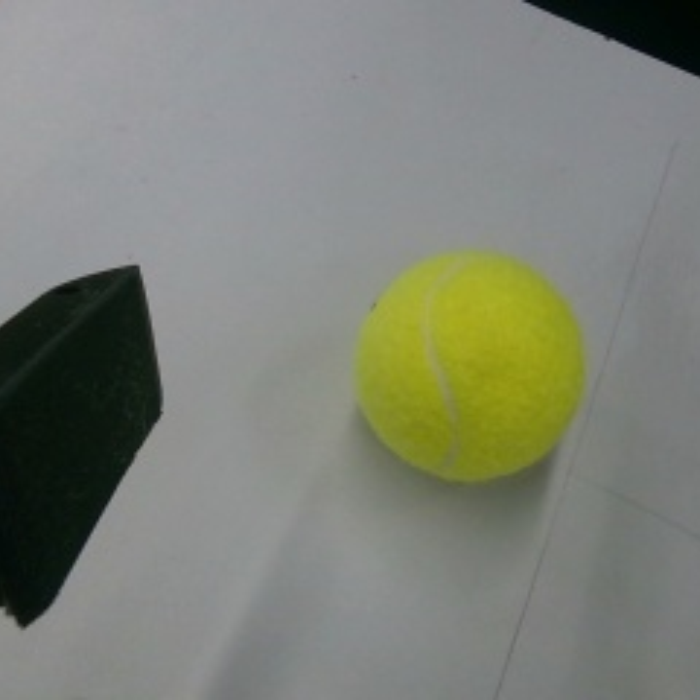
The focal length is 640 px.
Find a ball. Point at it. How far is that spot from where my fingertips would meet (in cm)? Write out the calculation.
Where the fingertips would meet: pixel (429, 322), depth ≈ 10.8 cm
Ball: pixel (471, 363), depth ≈ 15.7 cm
Ahead = object depth - fingertip depth = 15.7 - 10.8 = 4.9 cm
Right of the fingertips ≈ 1.2 cm
Down from the fingertips ≈ 0.8 cm
Total distance = √(ahead² + right² + down²) = √(4.9² + 1.2² + 0.8²) = 5.1 cm
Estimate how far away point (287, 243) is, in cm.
24.2
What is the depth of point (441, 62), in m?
0.310
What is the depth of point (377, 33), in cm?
31.2
